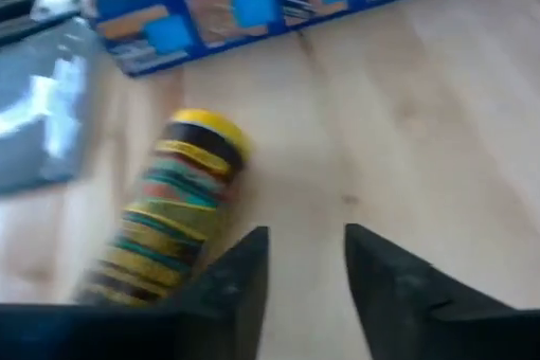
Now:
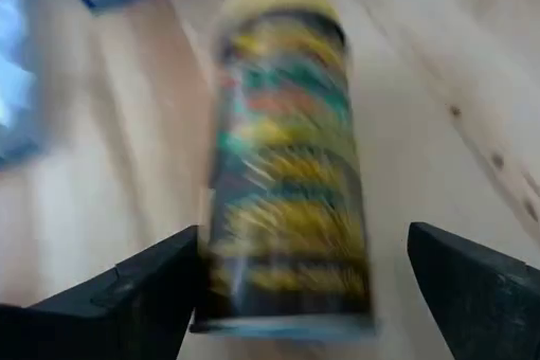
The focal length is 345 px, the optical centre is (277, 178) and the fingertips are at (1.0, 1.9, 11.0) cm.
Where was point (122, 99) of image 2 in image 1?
[130, 145]
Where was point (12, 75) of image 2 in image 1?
[68, 123]
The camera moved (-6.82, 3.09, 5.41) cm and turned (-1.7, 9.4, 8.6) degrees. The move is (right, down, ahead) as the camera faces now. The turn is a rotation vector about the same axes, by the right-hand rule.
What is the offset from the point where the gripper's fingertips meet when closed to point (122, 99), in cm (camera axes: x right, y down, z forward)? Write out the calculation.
Same point in image 1: (130, 145)
Lens distortion: small
Corrected for the turn = (130, 145) rotated by (1.7, -9.4, -8.6) degrees = (53, 160)
Shift in x = 53 - 122 = -69 px
Pixels from centre = 53 - 277 = -224 px
Depth = (focal length * move right - pixels from centre * move ahead) / shift = (345 * (-6.82) - (-224) * 5.41) / (-69) = (-2352.9 - (-1211.84)) / (-69) = -1141.06 / (-69) = 16.5 cm
Right of the camera = (x - centre x) * depth / focal length = (122 - 277) * 16.5 / 345 = -7.4 cm
Down from the camera = (y - centre y) * depth / focal length = (99 - 178) * 16.5 / 345 = -3.8 cm
Offset = (right, down, depth) - fingertips = (-7.4, -3.8, 16.5) - (1.0, 1.9, 11.0) = (-8.4, -5.7, 5.5) cm
Is that point where the fingertips would close? no
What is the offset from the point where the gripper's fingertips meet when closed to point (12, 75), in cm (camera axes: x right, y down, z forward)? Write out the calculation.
Same point in image 1: (68, 123)
Lens distortion: small
Corrected for the turn = (68, 123) rotated by (1.7, -9.4, -8.6) degrees = (-28, 146)
Shift in y = 146 - 75 = 71 px
Pixels from centre = 146 - 178 = -32 px
Depth = (focal length * move down - pixels from centre * move ahead) / shift = (345 * 3.09 - (-32) * 5.41) / 71 = (1066.05 - (-173.12)) / 71 = 1239.17 / 71 = 17.5 cm
Right of the camera ≈ -13.7 cm
Down from the camera ≈ -5.3 cm
Offset = (right, down, depth) - fingertips = (-13.7, -5.3, 17.5) - (1.0, 1.9, 11.0) = (-14.7, -7.2, 6.5) cm
Is that point where the fingertips would close? no
